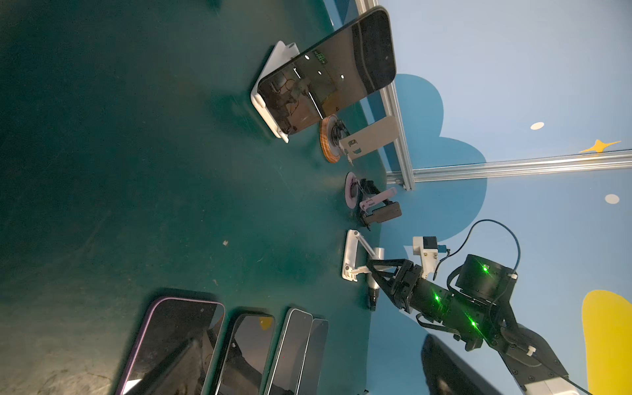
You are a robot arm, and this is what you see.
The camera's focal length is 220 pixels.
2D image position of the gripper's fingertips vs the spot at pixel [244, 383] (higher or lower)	higher
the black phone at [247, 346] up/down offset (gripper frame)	15.0 cm down
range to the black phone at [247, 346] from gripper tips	19.7 cm
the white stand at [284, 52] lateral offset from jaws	3.2 cm to the left
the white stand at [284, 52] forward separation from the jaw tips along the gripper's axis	30.0 cm
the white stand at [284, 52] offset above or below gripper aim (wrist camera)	14.1 cm up
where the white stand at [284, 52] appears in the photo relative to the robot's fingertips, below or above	above
